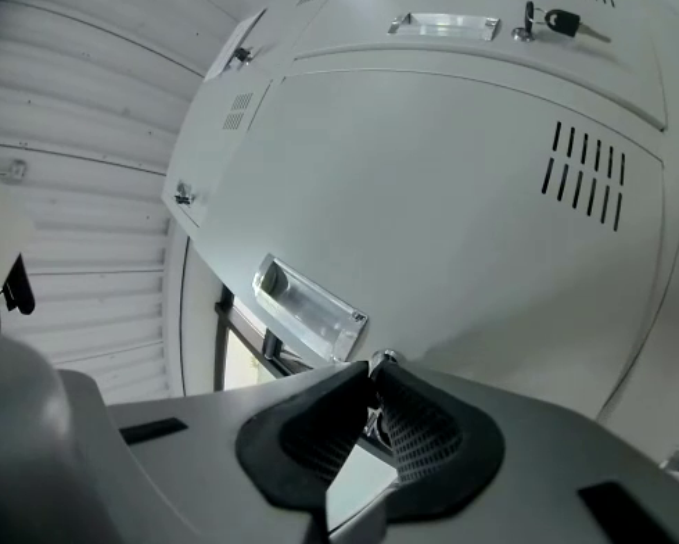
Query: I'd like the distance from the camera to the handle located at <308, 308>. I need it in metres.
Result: Roughly 0.203 metres from the viewpoint.
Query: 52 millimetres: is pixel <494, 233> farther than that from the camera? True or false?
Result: True.
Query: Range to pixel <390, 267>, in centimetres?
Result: Depth: 15.4 centimetres.
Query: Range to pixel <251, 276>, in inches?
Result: The depth is 9.9 inches.
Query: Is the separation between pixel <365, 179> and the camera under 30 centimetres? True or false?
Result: True.
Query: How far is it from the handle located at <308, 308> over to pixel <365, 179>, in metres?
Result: About 0.128 metres apart.
